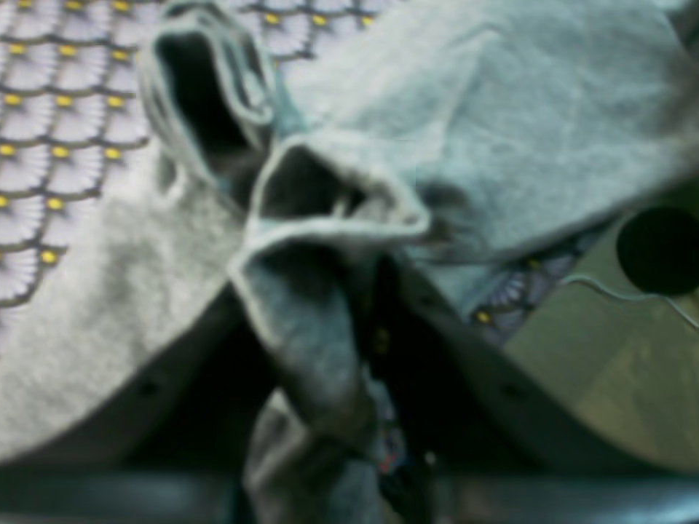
**How far away does point x=535, y=73 sit from the point where this was shot?**
0.195 m

**depth of the T-shirt located at x=512, y=109**
0.192 m

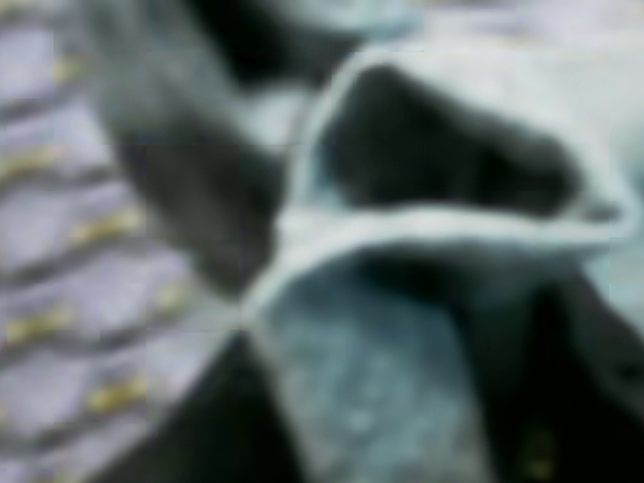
**How far away does point x=562, y=7 sit from the point where this was shot?**
0.174 m

**depth of point x=184, y=265**
0.193 m

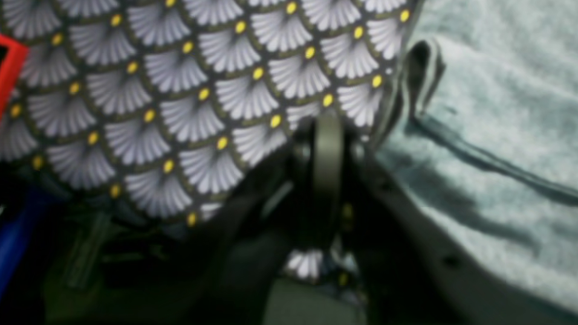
**How far away does point x=447, y=92 sit from the point where this was shot?**
0.131 m

**depth of point x=529, y=2**
0.166 m

